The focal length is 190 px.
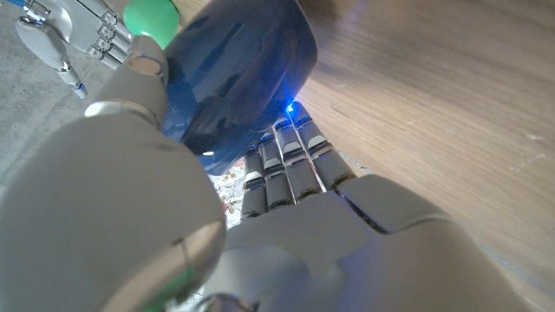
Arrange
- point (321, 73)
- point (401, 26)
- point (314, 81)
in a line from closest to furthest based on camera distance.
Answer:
point (401, 26) < point (321, 73) < point (314, 81)

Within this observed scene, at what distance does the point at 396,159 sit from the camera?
0.782 feet

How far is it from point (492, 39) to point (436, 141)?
0.096 m

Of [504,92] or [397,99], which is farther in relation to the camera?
[397,99]

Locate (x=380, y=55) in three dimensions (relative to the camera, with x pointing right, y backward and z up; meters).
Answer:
(0.074, -0.135, 0.067)

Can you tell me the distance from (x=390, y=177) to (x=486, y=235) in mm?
121

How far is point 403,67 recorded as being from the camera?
0.130 m

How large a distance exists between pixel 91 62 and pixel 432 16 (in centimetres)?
102.7

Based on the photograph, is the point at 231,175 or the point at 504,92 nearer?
the point at 504,92

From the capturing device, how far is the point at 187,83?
9.4cm

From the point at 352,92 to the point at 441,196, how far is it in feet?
0.564

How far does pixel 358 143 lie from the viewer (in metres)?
0.275

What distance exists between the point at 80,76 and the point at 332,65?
972 mm

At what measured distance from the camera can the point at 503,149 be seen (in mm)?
130

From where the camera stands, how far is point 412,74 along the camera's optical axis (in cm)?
13.0

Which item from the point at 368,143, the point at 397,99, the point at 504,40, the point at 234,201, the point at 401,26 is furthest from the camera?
the point at 234,201

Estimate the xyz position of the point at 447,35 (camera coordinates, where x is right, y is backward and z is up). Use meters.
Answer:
(0.089, -0.099, 0.058)

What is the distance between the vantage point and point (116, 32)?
34.9 centimetres

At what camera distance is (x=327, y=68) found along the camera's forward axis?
0.607ft

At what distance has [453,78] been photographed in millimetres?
114

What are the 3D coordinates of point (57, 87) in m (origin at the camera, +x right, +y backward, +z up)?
(-0.767, -0.692, 0.237)

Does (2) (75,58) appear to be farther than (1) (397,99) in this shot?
Yes

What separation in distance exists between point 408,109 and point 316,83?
9.6 cm
